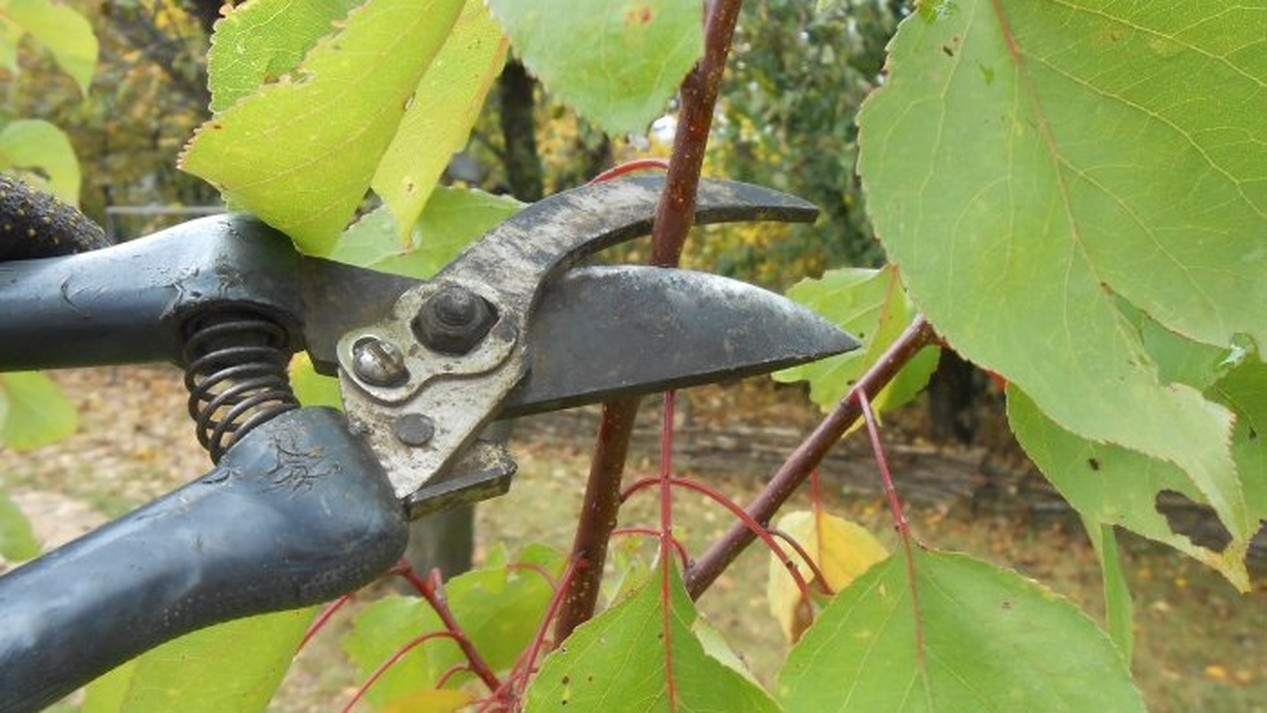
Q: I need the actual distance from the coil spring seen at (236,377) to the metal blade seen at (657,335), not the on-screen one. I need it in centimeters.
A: 6.8
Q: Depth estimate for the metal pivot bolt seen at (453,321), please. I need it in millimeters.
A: 287
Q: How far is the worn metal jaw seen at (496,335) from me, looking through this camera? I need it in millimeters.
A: 287
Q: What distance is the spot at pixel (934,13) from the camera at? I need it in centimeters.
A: 23.6
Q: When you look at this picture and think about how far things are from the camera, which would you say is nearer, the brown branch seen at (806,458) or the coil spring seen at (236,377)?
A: coil spring
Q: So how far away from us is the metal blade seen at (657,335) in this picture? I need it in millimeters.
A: 286
